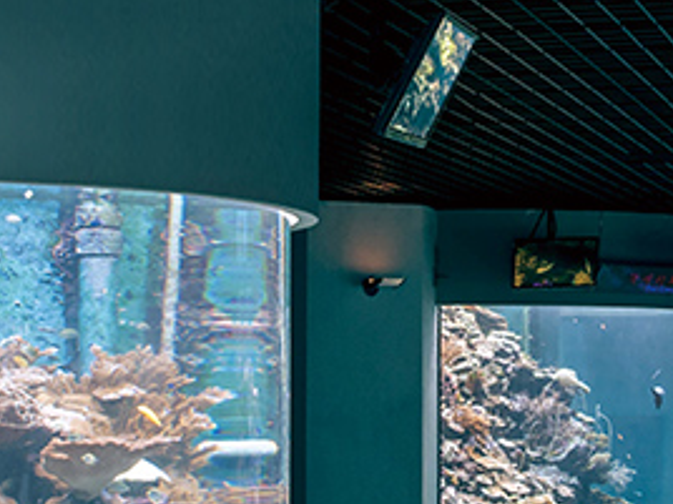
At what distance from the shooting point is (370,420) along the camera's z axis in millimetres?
12995

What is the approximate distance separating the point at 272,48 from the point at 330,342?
6998mm

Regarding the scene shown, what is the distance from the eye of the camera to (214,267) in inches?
235

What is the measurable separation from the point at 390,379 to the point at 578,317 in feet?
5.74

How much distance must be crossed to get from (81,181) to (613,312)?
28.6 ft

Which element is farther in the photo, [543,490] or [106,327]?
[543,490]

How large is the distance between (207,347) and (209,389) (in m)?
0.15

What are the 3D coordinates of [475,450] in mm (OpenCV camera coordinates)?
(1131, 1611, 13330)

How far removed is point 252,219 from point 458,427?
24.4 feet

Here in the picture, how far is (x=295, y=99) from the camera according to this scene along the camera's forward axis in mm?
6403

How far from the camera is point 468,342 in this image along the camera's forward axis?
1349 cm

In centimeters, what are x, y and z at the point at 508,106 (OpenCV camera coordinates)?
(104, -87, 998)

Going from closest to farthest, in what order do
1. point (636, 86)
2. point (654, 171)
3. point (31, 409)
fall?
point (31, 409) < point (636, 86) < point (654, 171)

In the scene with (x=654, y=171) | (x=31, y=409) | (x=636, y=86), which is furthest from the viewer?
(x=654, y=171)

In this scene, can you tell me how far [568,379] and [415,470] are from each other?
1.56 metres

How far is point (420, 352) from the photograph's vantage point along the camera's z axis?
42.9ft

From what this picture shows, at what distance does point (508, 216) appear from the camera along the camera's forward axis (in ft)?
44.6

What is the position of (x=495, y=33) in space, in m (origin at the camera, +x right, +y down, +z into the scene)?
(0.79, -1.07, 8.21)

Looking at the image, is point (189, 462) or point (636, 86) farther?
point (636, 86)

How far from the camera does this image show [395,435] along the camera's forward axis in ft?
42.5

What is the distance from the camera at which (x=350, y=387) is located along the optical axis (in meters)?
13.1

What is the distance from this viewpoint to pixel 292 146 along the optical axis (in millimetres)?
6354

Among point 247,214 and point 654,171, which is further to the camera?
point 654,171
